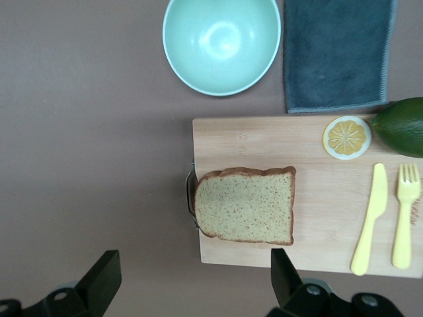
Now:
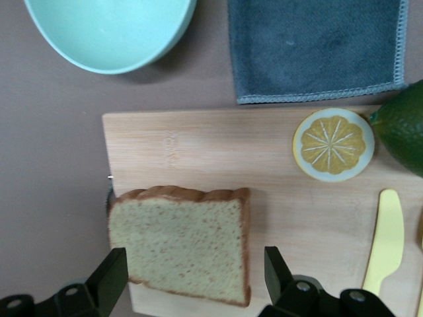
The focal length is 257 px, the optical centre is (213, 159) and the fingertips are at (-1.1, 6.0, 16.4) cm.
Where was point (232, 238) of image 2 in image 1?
[284, 198]
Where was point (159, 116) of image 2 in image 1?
[235, 121]
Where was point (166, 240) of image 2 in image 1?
[239, 203]
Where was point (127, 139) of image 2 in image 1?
[209, 136]
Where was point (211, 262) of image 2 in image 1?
[269, 216]
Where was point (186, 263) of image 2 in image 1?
[251, 219]
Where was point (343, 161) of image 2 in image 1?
[353, 147]
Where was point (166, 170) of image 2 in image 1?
[237, 157]
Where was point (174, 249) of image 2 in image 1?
[243, 209]
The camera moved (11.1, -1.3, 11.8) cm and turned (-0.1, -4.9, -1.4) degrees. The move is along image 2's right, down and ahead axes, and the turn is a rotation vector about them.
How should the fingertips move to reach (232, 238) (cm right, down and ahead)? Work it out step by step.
Match in image 1: (284, 198)
Lens distortion: small
Corrected for the turn = (284, 198) rotated by (0.1, 4.9, 1.4) degrees = (307, 201)
Disparity in x = 307 − 232 = 75 px
Pixels from centre = 307 − 213 = 94 px
Depth = (focal length × move right − pixels from centre × move ahead) / disparity = (257 × 11.1 − 94 × 11.8) / 75 = (2852.7 − 1109.2) / 75 = 1743.5 / 75 = 23.2 cm
Right of the camera = (x − centre x) × depth / focal length = (232 − 213) × 23.2 / 257 = 1.7 cm
Down from the camera = (y − centre y) × depth / focal length = (238 − 159) × 23.2 / 257 = 7.1 cm
From the fingertips = (right, down, depth) − fingertips = (1.7, 7.1, 23.2) − (-1.1, 6.0, 16.4) = (2.8, 1.1, 6.8) cm
Would the fingertips close on that exact spot? no
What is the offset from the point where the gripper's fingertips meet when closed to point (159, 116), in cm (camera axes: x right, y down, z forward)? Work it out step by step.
Match in image 1: (235, 121)
Lens distortion: small
Corrected for the turn = (235, 121) rotated by (0.1, 4.9, 1.4) degrees = (258, 121)
Disparity in x = 258 − 159 = 99 px
Pixels from centre = 258 − 213 = 45 px
Depth = (focal length × move right − pixels from centre × move ahead) / disparity = (257 × 11.1 − 45 × 11.8) / 99 = (2852.7 − 531) / 99 = 2321.7 / 99 = 23.5 cm
Right of the camera = (x − centre x) × depth / focal length = (159 − 213) × 23.5 / 257 = -4.9 cm
Down from the camera = (y − centre y) × depth / focal length = (116 − 159) × 23.5 / 257 = -3.9 cm
From the fingertips = (right, down, depth) − fingertips = (-4.9, -3.9, 23.5) − (-1.1, 6.0, 16.4) = (-3.8, -9.9, 7.1) cm
Would the fingertips close on that exact spot? no
